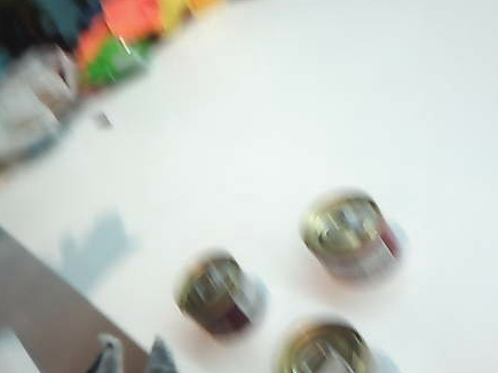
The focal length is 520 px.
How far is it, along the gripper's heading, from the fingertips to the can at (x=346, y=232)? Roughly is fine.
8 in from the fingertips.
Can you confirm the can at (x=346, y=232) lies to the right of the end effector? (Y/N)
Y
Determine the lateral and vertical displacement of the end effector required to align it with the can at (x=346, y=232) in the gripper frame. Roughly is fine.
The gripper should go 4 in right and 6 in down.
